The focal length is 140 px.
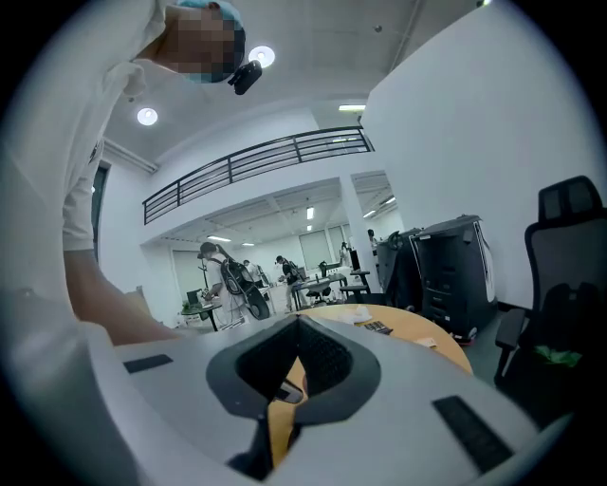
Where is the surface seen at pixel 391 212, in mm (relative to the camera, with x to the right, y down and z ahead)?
(3394, -1175, 5000)

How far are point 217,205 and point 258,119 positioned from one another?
238.2 centimetres

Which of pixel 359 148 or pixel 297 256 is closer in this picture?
pixel 359 148

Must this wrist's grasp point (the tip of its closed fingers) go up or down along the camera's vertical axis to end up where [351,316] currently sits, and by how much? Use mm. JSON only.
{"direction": "down", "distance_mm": 254}

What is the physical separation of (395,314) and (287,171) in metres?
2.569

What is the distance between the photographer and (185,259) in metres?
4.042

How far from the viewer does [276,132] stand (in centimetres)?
272.2

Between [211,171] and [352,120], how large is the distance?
13.742 ft

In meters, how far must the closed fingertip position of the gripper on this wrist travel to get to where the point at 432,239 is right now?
1.364

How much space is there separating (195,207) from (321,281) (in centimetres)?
280.6

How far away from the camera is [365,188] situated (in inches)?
137.01

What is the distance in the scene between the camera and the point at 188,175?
2.615 metres

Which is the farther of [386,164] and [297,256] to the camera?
[297,256]

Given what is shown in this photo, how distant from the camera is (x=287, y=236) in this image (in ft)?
16.990

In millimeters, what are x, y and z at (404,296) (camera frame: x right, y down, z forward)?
(1288, 693, 1549)

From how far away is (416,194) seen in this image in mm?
1722

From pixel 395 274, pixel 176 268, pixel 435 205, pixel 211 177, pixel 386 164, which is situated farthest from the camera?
pixel 176 268

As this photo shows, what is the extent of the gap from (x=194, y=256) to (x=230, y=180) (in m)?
3.594

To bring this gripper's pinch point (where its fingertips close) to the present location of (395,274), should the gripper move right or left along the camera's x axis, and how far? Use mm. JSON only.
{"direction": "right", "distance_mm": 755}

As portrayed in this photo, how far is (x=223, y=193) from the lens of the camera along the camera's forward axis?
2418mm

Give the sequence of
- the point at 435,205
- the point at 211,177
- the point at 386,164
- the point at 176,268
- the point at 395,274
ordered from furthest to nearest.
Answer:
the point at 176,268 → the point at 211,177 → the point at 386,164 → the point at 435,205 → the point at 395,274

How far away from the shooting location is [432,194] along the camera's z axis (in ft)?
4.638

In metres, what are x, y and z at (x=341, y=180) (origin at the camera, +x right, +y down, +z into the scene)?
(0.679, -1.096, 2.389)

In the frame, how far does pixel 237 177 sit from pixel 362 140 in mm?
2820

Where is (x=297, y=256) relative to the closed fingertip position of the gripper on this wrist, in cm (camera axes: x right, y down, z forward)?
(-22.3, 46.6, 504.4)

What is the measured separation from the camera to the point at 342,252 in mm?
5175
